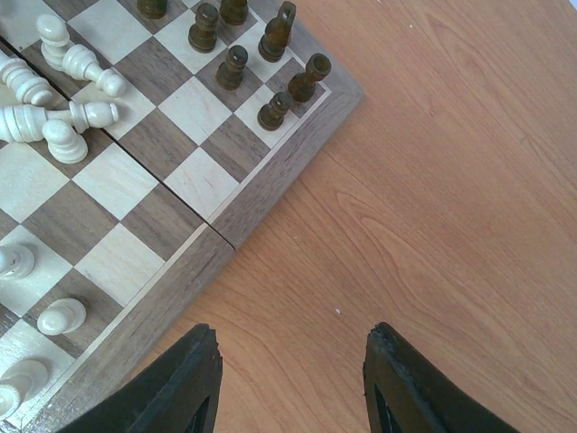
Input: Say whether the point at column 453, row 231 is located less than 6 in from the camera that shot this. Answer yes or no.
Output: no
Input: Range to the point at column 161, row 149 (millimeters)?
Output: 191 mm
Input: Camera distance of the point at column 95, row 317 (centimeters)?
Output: 16.9 cm
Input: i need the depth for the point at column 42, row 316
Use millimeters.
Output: 139 mm
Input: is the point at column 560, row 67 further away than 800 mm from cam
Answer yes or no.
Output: no
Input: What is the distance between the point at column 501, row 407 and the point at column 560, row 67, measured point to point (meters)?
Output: 0.347 m
